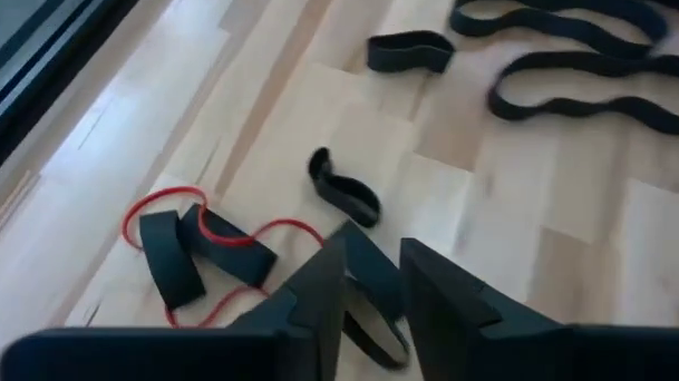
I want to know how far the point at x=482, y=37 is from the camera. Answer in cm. 25.6 cm
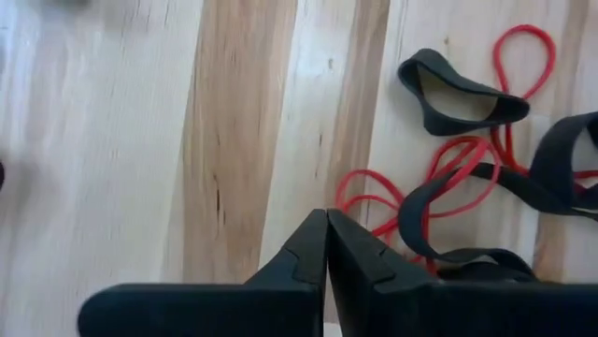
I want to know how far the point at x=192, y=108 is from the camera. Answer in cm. 13.9 cm
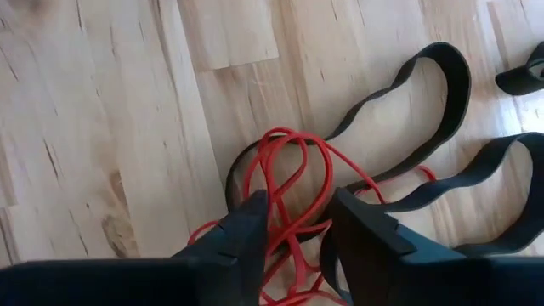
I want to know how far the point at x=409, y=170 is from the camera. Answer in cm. 14.0 cm
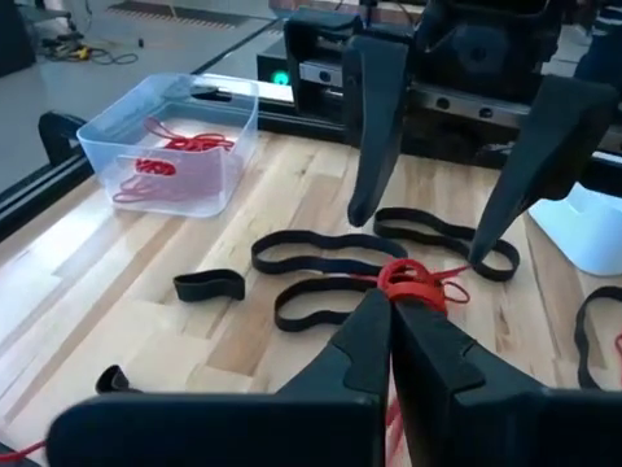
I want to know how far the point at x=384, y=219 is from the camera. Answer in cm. 44.7 cm
